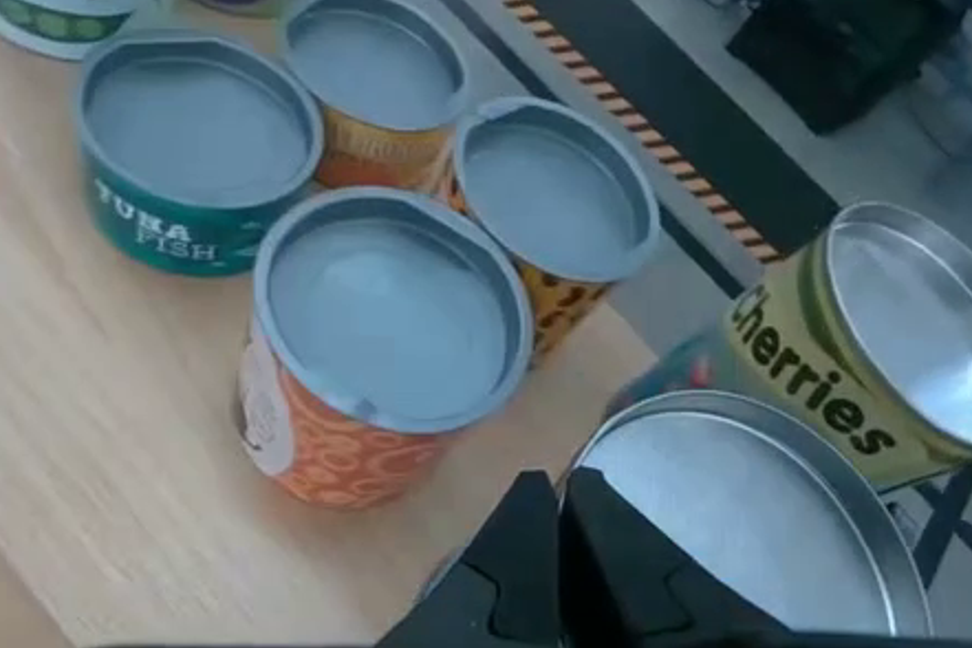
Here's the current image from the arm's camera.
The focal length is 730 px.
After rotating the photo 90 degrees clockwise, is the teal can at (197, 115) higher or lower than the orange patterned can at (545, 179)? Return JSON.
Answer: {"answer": "higher"}
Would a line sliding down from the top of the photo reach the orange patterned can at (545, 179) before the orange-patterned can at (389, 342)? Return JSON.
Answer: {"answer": "yes"}
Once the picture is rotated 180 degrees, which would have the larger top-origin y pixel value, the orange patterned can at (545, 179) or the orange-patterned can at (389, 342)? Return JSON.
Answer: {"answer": "the orange patterned can"}
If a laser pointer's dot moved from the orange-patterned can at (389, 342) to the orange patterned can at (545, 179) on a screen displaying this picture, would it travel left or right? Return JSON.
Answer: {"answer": "right"}
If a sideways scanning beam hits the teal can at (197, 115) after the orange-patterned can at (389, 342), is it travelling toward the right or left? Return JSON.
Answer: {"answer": "left"}
